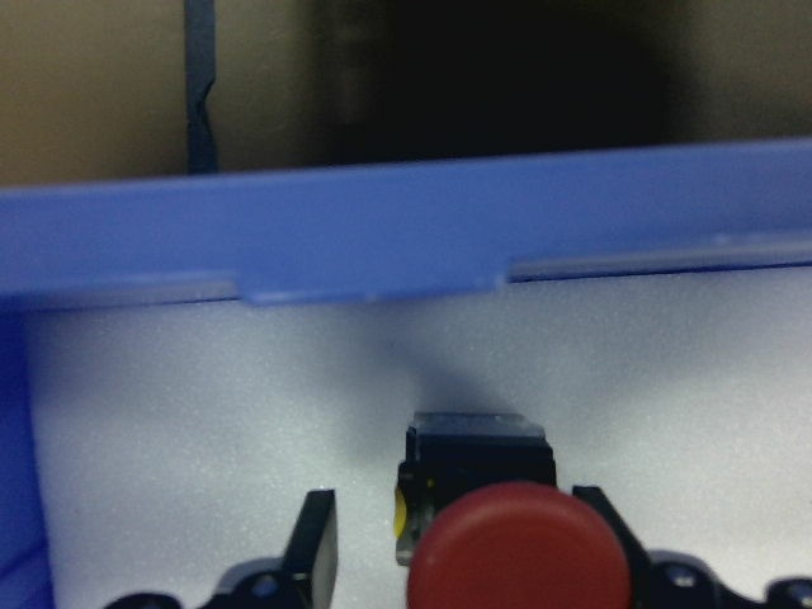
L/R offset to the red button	Right: 1 centimetre.
